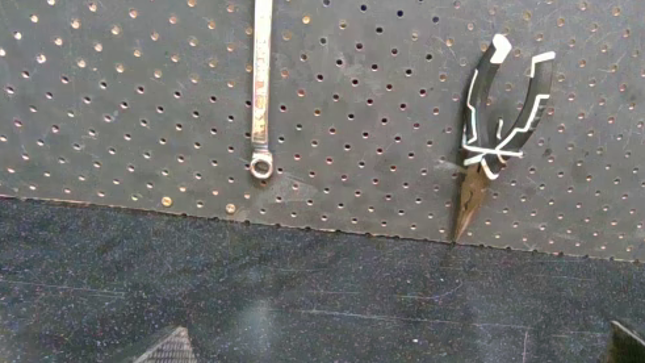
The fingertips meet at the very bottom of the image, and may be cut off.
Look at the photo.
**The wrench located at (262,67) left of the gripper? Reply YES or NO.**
YES

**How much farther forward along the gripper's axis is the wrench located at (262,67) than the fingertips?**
roughly 9.4 in

